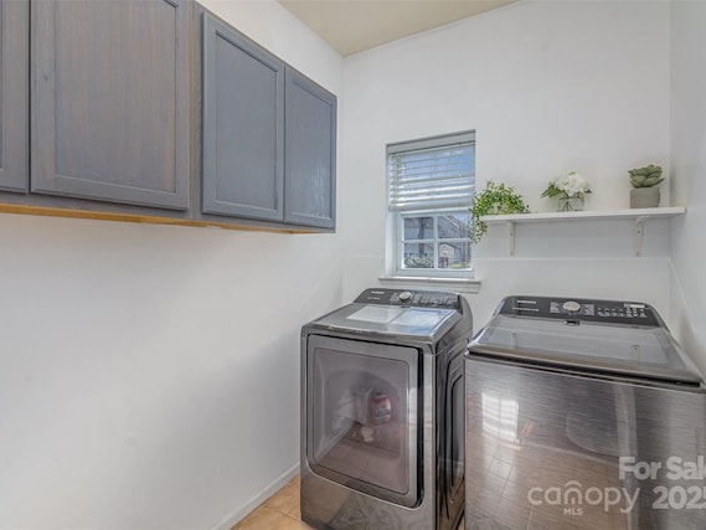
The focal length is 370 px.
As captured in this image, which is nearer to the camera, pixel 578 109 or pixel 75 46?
pixel 75 46

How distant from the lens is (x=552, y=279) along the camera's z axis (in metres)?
2.08

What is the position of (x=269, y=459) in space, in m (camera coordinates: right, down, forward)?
(-0.48, 1.13, 2.15)

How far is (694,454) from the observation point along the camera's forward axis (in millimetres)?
1030

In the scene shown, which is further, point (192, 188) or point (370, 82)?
point (370, 82)

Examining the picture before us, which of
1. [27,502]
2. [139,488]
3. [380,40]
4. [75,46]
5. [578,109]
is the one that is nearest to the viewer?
[75,46]

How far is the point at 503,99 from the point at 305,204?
139 centimetres

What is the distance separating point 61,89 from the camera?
0.93 meters

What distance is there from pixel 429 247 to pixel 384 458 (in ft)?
4.63

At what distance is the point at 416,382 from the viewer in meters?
1.61

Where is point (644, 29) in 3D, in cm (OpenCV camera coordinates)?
(147, -119, 187)

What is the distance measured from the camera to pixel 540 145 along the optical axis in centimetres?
212

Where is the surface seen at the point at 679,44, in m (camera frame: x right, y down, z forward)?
(1.44, -0.98, 1.65)

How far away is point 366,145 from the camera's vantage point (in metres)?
2.70

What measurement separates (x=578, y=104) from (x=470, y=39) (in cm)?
79

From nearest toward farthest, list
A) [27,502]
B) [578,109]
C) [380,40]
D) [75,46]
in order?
[75,46]
[27,502]
[578,109]
[380,40]

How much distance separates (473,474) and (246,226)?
50.5 inches

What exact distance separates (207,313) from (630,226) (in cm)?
217

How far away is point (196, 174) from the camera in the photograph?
129 cm

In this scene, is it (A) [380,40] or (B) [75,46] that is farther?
(A) [380,40]

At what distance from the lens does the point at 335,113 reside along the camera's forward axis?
80.2 inches

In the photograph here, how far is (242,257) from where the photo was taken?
1.97 meters

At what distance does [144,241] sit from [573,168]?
2.16m
